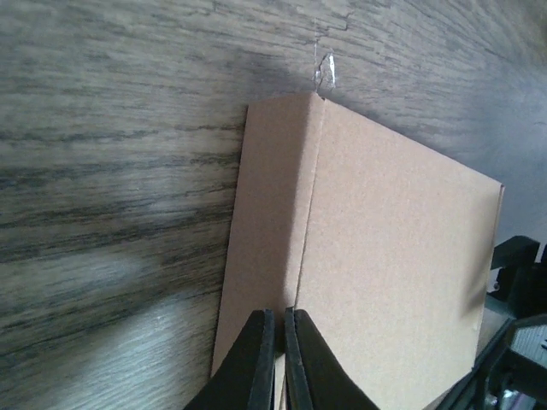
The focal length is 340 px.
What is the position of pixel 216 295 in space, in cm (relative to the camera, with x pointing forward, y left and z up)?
(11.7, 2.1, -3.1)

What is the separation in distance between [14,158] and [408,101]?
18.2 cm

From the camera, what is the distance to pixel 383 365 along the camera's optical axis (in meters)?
0.144

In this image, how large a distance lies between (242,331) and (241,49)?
88 millimetres

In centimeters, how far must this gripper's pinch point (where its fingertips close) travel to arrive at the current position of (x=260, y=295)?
1.2

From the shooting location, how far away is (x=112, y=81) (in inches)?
3.37

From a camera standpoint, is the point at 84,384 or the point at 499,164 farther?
the point at 499,164

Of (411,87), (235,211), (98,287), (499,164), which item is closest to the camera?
(98,287)

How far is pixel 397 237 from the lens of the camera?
0.453 feet

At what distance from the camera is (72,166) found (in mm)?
82

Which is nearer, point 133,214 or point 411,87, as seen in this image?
point 133,214

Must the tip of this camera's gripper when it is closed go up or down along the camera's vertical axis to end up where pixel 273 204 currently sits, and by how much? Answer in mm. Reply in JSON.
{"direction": "up", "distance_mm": 36}

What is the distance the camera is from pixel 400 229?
13.8cm

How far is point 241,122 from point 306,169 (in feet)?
0.110

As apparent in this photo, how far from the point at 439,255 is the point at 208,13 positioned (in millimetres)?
151

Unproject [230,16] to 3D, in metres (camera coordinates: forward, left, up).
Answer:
(0.106, 0.015, 0.061)

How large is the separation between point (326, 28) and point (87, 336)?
0.452 feet

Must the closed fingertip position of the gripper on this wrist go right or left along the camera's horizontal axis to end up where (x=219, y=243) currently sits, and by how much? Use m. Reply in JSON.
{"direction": "left", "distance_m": 0.020}

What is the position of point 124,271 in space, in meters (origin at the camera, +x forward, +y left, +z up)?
(0.094, 0.043, -0.018)

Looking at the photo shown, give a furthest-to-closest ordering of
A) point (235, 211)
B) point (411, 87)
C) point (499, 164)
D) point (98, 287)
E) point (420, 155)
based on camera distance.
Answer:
point (499, 164) → point (411, 87) → point (420, 155) → point (235, 211) → point (98, 287)

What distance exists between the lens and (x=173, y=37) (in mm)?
95

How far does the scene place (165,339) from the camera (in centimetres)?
10.6

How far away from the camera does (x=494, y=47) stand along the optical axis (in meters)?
0.270

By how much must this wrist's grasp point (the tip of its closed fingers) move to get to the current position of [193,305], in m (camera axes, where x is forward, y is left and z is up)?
(0.016, 0.028, 0.002)

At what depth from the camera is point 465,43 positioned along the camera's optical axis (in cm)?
23.0

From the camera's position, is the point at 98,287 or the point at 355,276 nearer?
the point at 98,287

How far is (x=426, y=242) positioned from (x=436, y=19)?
13.7cm
